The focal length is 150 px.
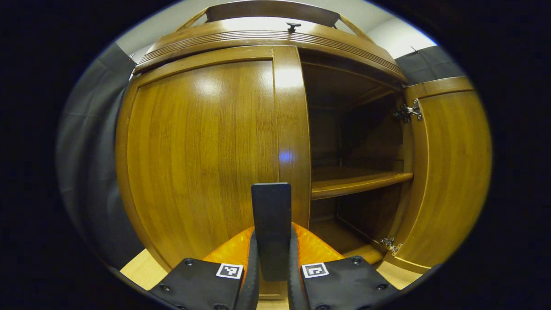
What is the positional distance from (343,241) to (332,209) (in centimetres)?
20.4

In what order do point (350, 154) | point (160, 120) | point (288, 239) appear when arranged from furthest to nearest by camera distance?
point (350, 154) → point (160, 120) → point (288, 239)

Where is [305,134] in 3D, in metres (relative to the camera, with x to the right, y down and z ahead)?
(0.032, -0.026, 0.155)

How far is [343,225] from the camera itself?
0.477m

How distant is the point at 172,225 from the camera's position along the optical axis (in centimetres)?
14.2

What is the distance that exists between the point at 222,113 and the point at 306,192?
136 mm

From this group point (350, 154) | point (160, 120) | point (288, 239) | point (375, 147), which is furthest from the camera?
point (350, 154)

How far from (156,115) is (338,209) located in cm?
68.0

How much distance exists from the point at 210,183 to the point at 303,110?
14.0 cm

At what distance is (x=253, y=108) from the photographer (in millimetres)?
152

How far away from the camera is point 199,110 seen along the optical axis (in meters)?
0.145

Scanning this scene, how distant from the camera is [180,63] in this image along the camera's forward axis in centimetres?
13.2

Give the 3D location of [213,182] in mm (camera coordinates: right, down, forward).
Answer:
(-70, 34, 150)

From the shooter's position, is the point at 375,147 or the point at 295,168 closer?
the point at 295,168

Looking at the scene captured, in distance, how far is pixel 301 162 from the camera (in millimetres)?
153

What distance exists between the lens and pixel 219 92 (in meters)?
0.146

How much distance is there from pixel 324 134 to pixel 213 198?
0.487 m

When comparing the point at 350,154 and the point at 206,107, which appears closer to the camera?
the point at 206,107

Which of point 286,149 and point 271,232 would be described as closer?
point 271,232

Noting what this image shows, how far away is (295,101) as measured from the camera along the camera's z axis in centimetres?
15.3

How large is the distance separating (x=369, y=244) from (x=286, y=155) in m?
0.451

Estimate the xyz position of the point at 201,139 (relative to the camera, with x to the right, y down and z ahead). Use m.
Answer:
(-0.082, -0.020, 0.148)

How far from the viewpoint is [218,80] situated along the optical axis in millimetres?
145
